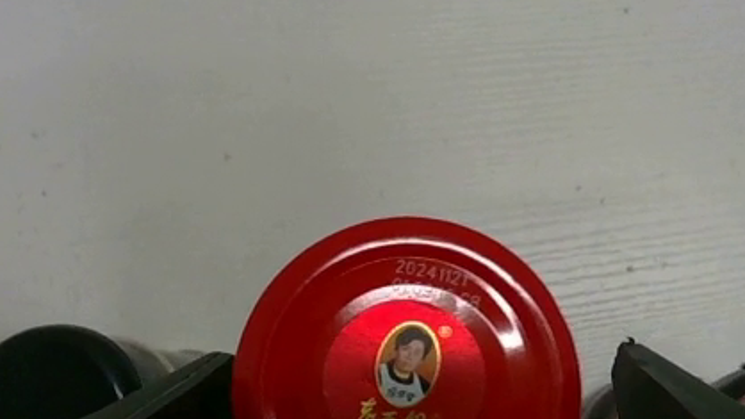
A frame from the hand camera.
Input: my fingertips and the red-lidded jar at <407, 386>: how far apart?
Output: 2.4 cm.
